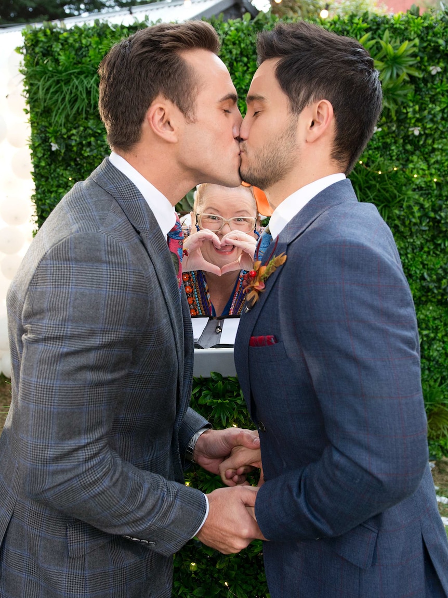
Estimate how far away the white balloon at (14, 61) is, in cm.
503.1
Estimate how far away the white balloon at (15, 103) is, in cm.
517.6
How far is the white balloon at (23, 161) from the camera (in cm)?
535.5
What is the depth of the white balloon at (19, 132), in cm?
525.8
